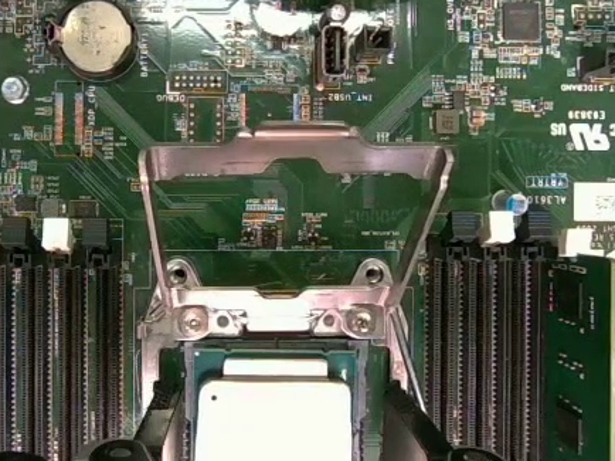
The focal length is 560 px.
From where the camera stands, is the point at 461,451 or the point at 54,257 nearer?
the point at 461,451

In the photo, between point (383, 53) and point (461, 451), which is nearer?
point (461, 451)

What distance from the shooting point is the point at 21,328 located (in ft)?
0.491

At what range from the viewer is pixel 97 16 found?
14.7 centimetres

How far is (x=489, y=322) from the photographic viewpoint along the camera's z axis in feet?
0.545

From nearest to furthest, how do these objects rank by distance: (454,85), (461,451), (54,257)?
(461,451)
(54,257)
(454,85)

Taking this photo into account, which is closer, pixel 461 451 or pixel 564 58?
pixel 461 451

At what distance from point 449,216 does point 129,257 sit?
0.088m

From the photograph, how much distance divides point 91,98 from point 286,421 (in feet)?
0.343

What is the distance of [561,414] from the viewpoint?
15.8 cm

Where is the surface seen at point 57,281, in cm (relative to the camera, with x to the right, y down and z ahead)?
(-6.9, 1.4, 14.9)

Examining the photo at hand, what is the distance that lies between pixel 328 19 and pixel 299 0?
0.047 ft

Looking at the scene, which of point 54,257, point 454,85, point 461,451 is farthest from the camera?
point 454,85

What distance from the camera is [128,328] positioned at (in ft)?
0.510

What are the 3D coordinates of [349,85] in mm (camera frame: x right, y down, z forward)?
(12, -42, 162)

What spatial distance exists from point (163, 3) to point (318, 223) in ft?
0.252

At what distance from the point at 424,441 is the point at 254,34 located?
11.4 cm

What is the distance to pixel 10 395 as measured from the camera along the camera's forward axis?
15.0 cm

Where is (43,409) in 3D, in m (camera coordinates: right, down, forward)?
(-0.074, 0.050, 0.151)

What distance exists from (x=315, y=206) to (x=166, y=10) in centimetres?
7.0

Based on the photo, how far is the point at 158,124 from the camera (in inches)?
6.12

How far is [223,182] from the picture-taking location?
160mm

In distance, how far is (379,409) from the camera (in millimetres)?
165
